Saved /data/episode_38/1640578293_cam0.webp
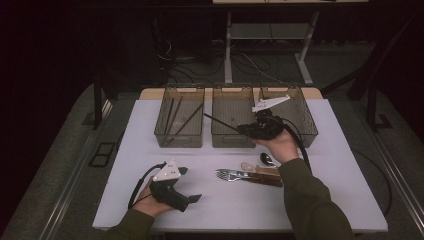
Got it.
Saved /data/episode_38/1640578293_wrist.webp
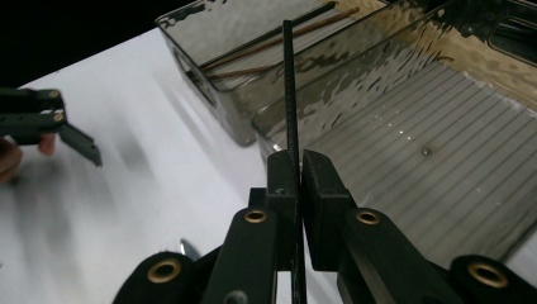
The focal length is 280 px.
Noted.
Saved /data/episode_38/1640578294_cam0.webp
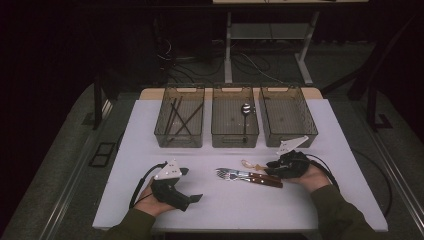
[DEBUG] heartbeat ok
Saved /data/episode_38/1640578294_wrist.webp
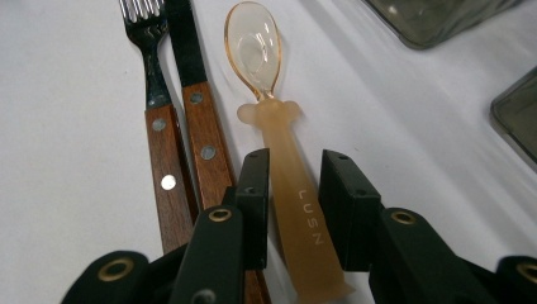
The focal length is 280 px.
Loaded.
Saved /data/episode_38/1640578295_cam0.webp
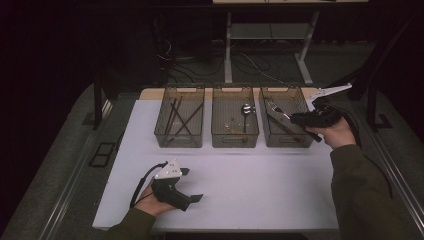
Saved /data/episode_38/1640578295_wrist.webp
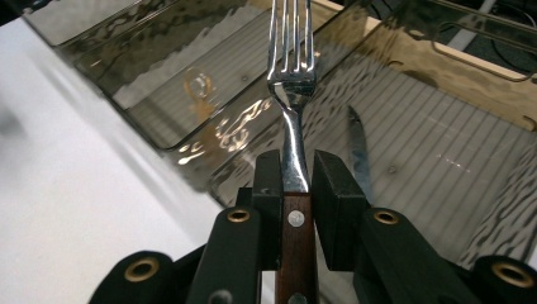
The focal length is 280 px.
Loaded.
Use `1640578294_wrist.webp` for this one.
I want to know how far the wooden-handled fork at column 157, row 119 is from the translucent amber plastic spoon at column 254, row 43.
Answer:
About 6.1 cm, straight-line.
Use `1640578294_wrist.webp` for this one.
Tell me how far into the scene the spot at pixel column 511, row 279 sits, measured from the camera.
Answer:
5.1 cm or so.
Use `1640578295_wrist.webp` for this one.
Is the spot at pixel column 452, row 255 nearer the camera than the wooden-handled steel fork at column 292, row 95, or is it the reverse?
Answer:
The wooden-handled steel fork at column 292, row 95, I think.
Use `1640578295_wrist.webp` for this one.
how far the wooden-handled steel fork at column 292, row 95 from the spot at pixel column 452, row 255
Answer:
Around 18.7 cm.
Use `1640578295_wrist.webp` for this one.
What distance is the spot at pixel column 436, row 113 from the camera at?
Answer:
27.0 cm or so.
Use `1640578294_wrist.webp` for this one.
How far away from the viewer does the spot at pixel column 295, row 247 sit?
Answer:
Around 8.3 cm.
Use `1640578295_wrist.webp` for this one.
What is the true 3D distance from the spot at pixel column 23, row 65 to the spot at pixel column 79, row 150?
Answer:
Close to 20.6 cm.
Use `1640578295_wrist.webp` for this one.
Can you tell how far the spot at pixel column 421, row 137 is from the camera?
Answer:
The depth is 25.8 cm.
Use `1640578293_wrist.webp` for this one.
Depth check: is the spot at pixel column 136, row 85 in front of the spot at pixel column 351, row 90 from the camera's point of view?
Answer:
no
